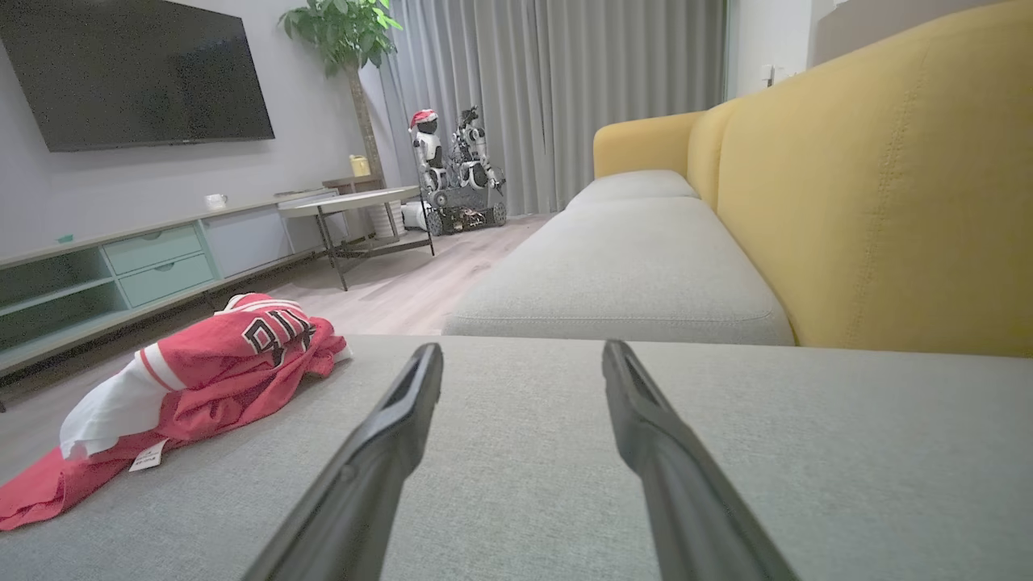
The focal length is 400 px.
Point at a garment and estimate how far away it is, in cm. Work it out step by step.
Pixel: (213, 378)
Edges: (131, 362), (179, 446)
Span in pixels = sqrt((179 - 131)**2 + (446 - 362)**2) = 97 px
True span ~ 8.3 cm
Depth = focal length * true span / span in pixels = 400 * 8.3 / 97 = 34.2 cm
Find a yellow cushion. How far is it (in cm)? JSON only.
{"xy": [876, 198], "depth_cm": 41.4}
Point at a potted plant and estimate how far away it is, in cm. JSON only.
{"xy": [342, 25], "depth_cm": 279.5}
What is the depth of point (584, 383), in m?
0.359
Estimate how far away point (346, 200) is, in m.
2.013
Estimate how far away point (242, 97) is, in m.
2.350
